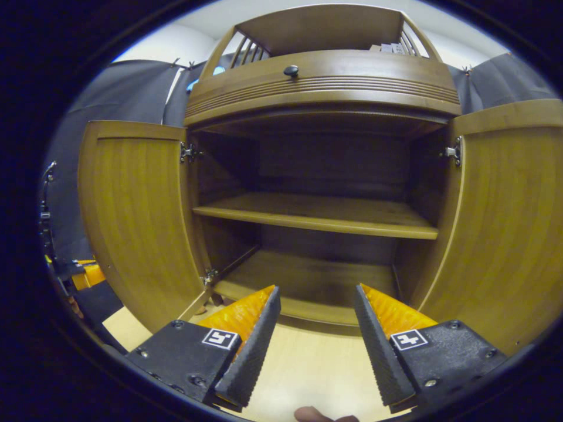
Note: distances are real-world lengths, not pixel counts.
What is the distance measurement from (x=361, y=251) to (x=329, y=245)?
0.123 meters

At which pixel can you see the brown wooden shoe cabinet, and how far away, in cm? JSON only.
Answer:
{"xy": [322, 88], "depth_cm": 23.7}

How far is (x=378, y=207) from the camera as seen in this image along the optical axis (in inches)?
16.49

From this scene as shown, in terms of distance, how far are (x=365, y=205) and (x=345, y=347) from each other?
45.9 cm

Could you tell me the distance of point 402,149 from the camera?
441 mm

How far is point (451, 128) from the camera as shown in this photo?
17.7 cm

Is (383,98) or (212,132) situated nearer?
(383,98)

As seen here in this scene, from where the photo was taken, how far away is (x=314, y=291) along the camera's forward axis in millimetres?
525

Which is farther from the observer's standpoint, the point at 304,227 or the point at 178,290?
the point at 178,290

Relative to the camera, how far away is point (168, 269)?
0.376 meters

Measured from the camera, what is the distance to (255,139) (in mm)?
583

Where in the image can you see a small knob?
(291,71)

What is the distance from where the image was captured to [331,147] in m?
0.518

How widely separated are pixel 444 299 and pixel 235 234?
60.7cm

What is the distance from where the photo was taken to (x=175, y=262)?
39.5 cm

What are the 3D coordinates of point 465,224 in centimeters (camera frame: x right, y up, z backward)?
(25.4, -2.0, -16.8)

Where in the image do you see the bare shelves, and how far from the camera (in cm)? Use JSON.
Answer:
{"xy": [322, 214], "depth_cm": 37.0}

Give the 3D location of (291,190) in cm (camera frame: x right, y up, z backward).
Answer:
(3.2, 7.3, -59.3)

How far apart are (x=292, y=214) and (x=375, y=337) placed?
30.8 cm

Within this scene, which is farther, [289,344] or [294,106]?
[289,344]
